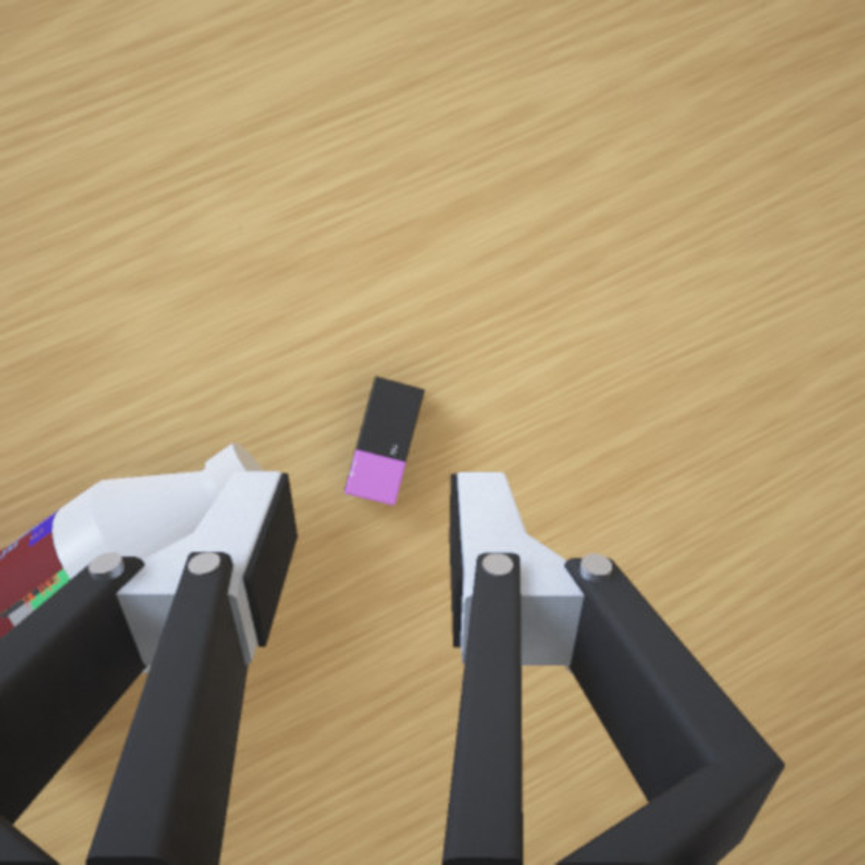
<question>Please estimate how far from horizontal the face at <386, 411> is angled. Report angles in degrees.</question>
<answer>0°.</answer>
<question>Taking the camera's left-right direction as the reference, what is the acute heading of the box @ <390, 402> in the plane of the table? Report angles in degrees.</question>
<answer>75°.</answer>
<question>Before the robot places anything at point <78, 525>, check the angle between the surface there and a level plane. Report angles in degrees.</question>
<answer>42°.</answer>
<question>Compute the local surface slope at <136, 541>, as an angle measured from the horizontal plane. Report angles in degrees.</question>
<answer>32°.</answer>
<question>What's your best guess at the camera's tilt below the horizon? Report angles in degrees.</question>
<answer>81°.</answer>
